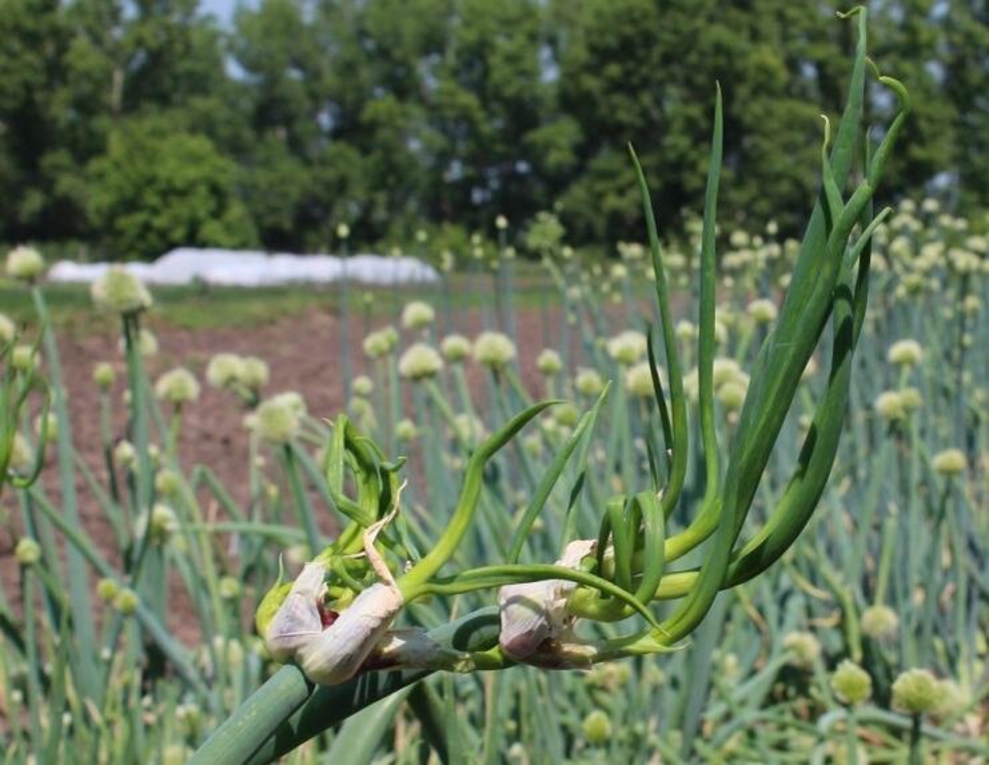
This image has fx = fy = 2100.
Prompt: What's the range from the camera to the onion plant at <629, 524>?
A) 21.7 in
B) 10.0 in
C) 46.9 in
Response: A) 21.7 in

